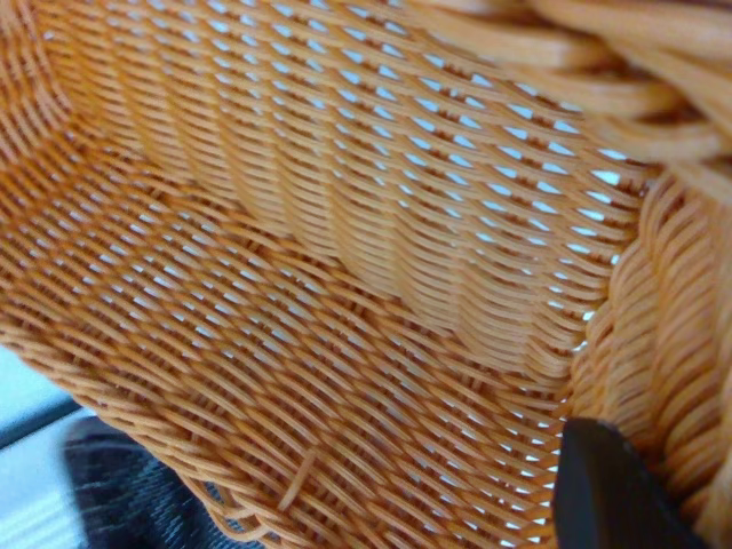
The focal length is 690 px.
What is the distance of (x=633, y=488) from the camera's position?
0.325 ft

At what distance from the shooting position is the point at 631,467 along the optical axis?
0.342 feet

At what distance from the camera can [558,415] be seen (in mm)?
254

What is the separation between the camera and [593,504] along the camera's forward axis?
0.096 metres

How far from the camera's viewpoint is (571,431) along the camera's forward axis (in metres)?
0.119

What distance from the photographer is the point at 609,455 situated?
0.107 metres
